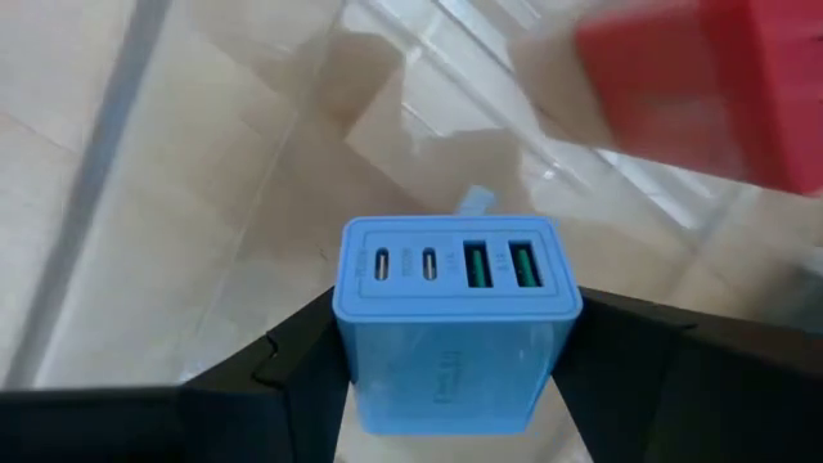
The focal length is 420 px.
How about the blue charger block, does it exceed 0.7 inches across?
Yes

